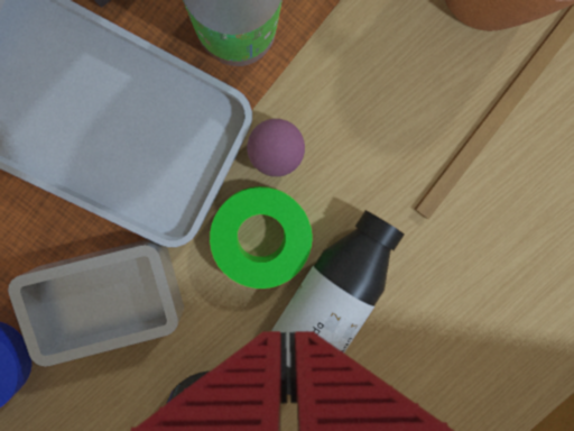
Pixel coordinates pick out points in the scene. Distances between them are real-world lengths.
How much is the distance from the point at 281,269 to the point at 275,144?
3 in
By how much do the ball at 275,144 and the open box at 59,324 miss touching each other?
3 in
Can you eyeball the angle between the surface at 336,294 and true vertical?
70 degrees
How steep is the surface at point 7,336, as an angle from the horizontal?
90 degrees
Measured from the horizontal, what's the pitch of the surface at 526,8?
89 degrees
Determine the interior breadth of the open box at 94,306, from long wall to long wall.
2 in
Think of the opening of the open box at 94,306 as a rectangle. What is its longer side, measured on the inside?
3 in
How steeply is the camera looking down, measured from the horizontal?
82 degrees
